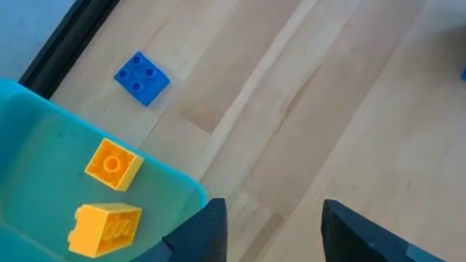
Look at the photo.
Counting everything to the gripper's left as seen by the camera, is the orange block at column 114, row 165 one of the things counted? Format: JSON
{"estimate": "yes"}

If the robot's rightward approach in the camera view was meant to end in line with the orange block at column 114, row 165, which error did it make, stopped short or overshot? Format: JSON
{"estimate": "overshot"}

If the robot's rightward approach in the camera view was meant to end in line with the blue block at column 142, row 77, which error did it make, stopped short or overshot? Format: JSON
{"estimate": "overshot"}

